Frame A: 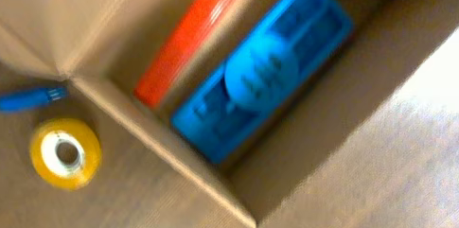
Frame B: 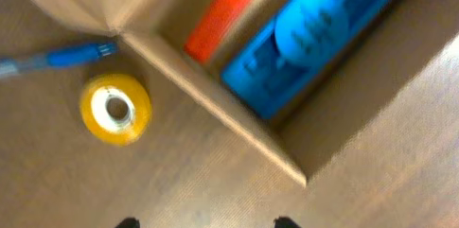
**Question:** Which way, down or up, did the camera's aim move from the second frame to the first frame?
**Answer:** up

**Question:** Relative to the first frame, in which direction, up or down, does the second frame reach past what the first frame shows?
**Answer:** down

